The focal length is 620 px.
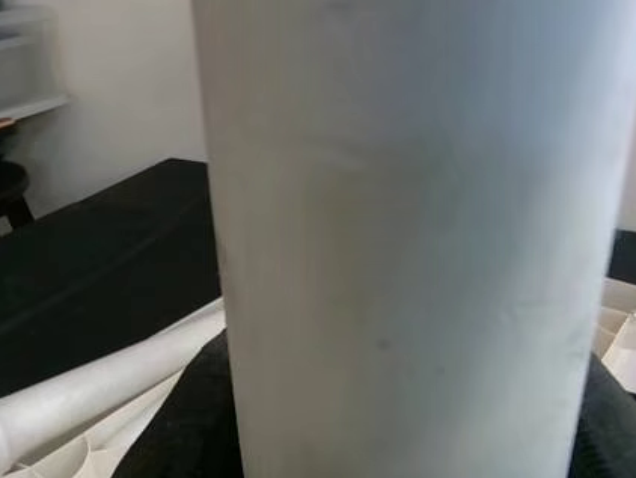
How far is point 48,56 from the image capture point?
0.869m

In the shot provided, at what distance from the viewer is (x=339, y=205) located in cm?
5.0

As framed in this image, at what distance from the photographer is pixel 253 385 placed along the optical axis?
5.6 cm

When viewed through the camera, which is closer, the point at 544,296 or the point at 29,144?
the point at 544,296

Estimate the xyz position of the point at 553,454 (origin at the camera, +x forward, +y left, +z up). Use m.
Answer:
(0.055, -0.022, -0.020)

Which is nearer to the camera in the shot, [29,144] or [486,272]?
[486,272]

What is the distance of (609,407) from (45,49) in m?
0.940

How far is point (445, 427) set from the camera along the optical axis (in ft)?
0.168

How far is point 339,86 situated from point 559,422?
1.41 inches

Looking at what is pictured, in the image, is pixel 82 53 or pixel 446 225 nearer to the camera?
pixel 446 225

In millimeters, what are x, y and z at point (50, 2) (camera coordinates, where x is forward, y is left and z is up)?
(842, 362, 320)

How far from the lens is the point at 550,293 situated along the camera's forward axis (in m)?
0.053

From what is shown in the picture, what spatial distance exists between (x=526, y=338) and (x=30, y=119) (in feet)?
3.232

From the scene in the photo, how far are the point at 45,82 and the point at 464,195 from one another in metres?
0.937

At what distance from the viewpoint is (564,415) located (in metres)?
0.055

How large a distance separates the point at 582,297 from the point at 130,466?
0.158 feet

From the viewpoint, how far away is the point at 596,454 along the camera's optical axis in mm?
59

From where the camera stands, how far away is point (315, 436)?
2.08 inches

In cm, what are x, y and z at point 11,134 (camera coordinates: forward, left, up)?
(87.8, 43.5, 14.7)

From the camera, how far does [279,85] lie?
4.9cm

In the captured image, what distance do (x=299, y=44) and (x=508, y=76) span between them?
0.016 metres
